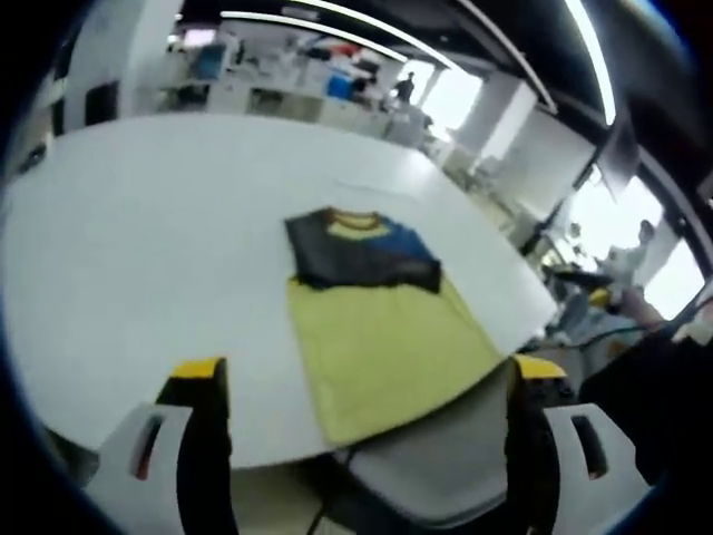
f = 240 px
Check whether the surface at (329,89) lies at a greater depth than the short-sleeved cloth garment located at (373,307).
Yep.

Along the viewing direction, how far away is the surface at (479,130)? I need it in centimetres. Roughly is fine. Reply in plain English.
From where the picture was taken, the surface at (479,130) is about 372 cm away.

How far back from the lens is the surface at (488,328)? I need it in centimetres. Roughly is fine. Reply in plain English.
The camera is separated from the surface at (488,328) by 46 cm.

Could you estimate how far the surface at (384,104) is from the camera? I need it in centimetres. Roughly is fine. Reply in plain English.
The surface at (384,104) is at a depth of 243 cm.

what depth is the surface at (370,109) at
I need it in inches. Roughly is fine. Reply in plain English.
Along the camera's viewing axis, the surface at (370,109) is 88 in out.

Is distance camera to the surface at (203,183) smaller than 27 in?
Yep.

